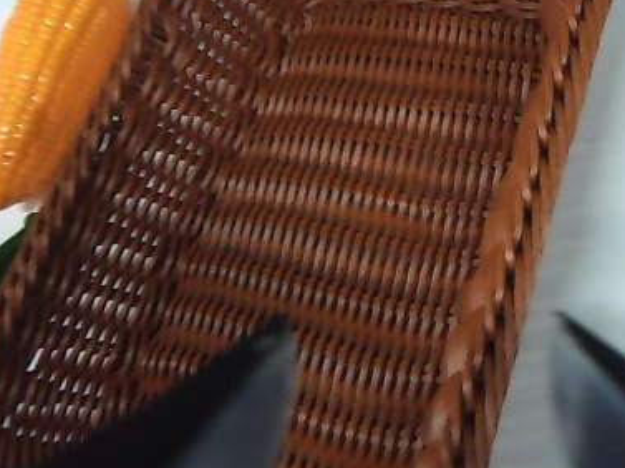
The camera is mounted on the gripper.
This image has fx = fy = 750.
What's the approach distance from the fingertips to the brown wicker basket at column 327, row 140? ~8.0 inches
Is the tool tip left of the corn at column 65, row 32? No
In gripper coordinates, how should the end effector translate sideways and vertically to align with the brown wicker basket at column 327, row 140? 1.7 inches to the left and 1.1 inches down
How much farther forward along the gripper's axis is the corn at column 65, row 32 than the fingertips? ~9.7 inches
